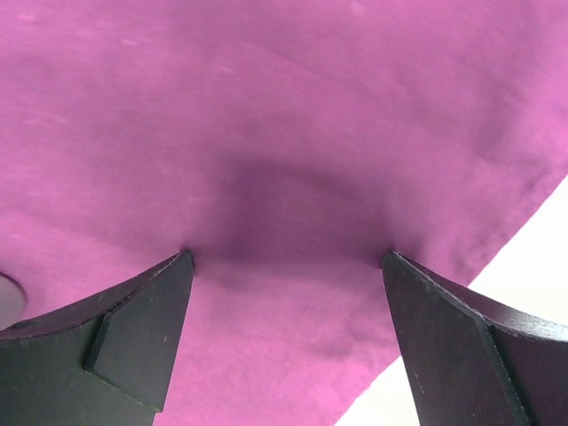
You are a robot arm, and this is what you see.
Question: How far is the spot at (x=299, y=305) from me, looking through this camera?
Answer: About 6.3 in

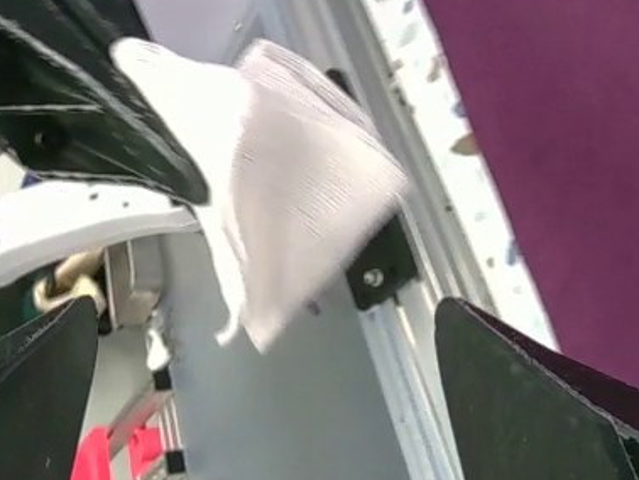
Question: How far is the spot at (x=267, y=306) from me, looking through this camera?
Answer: About 5.7 in

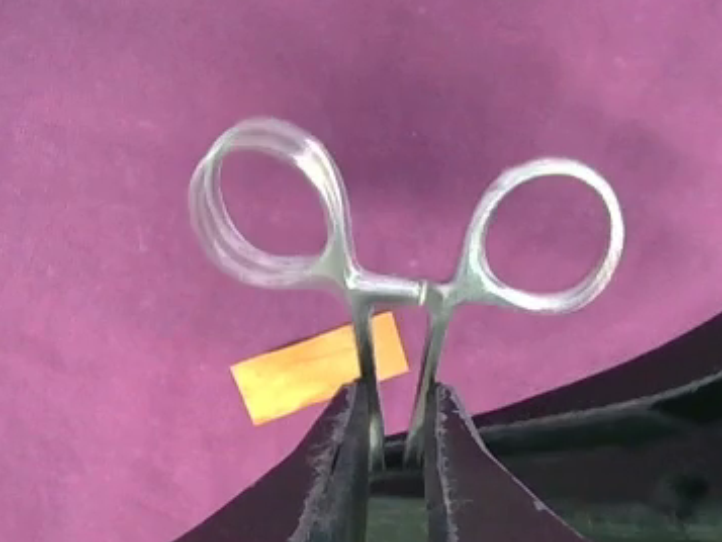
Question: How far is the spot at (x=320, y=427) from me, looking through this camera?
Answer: About 4.8 in

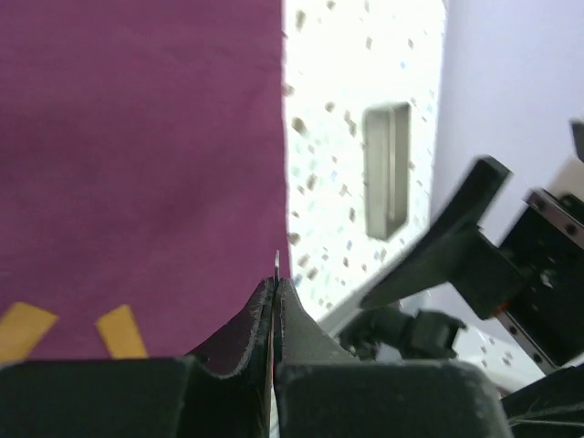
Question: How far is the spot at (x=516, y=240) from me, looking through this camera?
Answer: About 8.7 in

